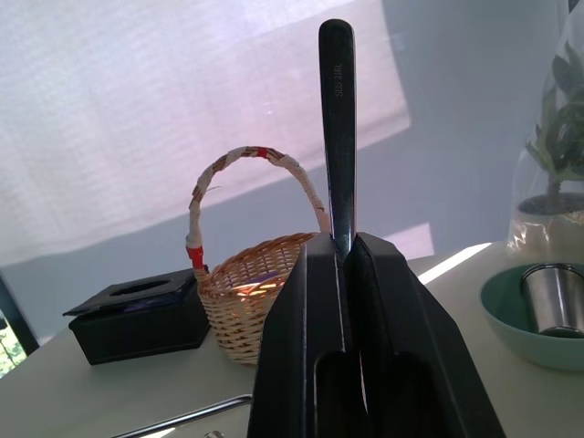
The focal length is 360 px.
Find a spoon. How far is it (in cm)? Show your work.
Location: (338, 129)
Edge pixels: (335, 19), (344, 258)
Span in the image = sqrt((344 - 335)**2 + (258 - 19)**2) = 239 px
Actual span ~ 5.7 cm
Depth = focal length * actual span / span in the image = 360 * 5.7 / 239 = 8.6 cm
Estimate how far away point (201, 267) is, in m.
0.459
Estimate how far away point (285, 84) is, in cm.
73.7
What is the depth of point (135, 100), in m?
0.781
